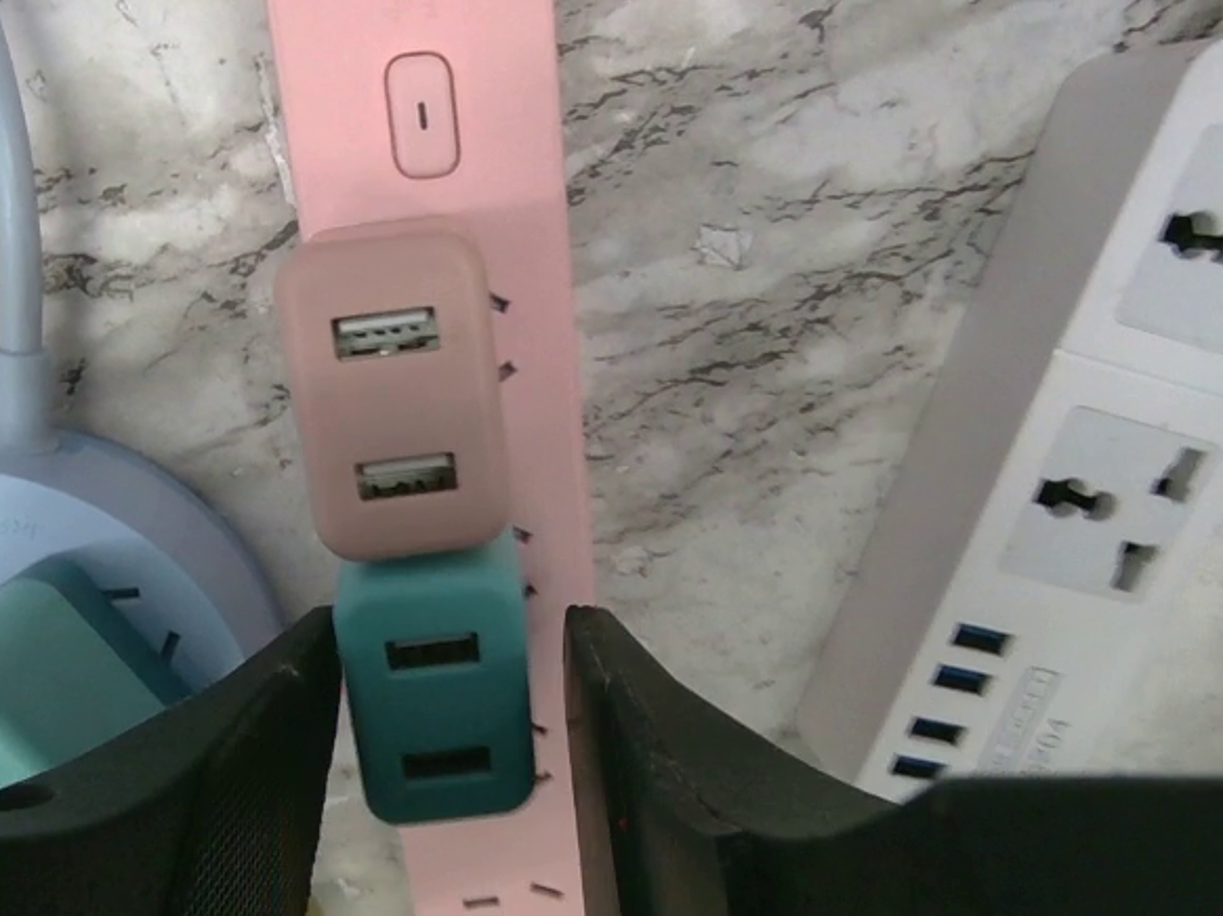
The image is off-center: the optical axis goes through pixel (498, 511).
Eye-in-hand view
Operator: Can you work out the 3D position of the pink power strip relative to the camera? Please use x right, y down, z forward and give the numbers in inches.
Robot: -0.5, -2.7, 5.5
Operator: Output the position of the teal USB plug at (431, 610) relative to the camera: x, y, z in inches, axes x right, y down, z forward.
Robot: -0.3, 0.5, 4.8
